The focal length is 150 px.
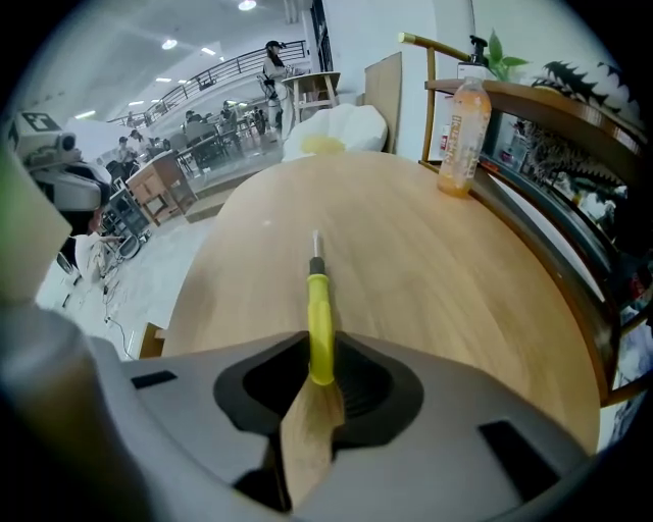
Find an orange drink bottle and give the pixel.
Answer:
(459,138)

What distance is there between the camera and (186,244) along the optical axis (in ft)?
3.527

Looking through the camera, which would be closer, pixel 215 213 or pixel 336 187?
pixel 336 187

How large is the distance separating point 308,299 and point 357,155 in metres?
0.476

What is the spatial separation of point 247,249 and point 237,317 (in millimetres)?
95

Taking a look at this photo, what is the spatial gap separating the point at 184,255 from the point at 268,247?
131.9 cm

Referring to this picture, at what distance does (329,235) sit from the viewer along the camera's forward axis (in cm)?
18.9

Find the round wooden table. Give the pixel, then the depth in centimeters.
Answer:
(439, 286), 12.5 centimeters

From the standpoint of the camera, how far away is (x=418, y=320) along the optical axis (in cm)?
10.9

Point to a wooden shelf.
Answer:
[551, 113]

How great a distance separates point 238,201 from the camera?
307mm

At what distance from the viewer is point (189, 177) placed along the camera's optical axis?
1.740m

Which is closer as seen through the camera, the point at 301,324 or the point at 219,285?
the point at 301,324

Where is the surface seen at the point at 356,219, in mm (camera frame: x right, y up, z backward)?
(43, 52, -204)

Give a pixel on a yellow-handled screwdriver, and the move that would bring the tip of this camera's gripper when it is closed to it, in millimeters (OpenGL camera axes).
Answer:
(321, 311), offset (5, 10, -13)

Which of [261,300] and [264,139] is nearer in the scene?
[261,300]

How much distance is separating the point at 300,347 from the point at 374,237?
0.462ft

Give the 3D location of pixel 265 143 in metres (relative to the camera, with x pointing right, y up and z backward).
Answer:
(-1.108, 2.164, -2.406)

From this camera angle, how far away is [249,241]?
204 mm

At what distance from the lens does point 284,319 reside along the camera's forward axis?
125 millimetres

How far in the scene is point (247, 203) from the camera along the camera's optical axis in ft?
0.948
